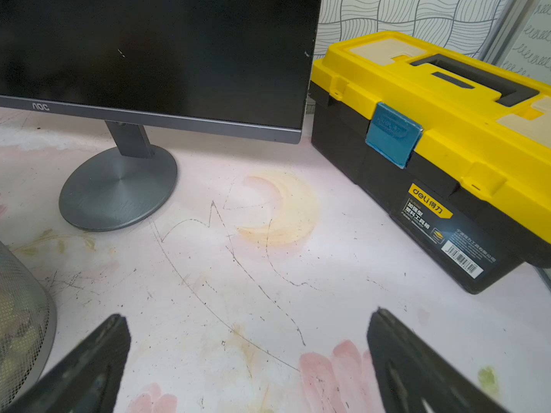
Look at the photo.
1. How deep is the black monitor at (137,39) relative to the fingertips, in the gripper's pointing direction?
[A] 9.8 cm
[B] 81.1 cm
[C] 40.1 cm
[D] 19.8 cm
D
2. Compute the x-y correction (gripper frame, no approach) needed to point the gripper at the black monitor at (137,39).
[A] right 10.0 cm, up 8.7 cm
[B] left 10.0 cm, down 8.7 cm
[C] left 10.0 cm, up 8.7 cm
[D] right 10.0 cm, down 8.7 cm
C
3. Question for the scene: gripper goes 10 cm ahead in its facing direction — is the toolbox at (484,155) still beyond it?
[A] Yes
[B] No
A
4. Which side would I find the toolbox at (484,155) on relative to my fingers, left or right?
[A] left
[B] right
B
